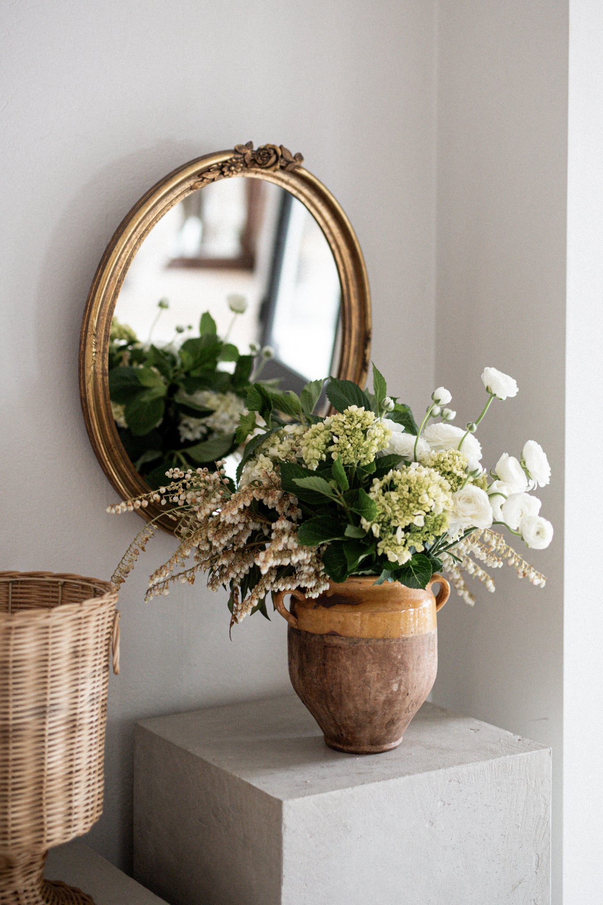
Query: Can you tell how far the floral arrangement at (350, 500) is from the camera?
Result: about 65.2 in
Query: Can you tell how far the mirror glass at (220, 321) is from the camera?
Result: about 79.4 in
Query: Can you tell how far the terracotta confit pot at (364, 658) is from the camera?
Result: about 67.8 in
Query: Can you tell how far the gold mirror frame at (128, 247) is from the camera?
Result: about 74.8 in
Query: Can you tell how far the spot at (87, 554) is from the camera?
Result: about 76.0 in
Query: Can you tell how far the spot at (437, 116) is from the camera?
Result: about 90.1 in
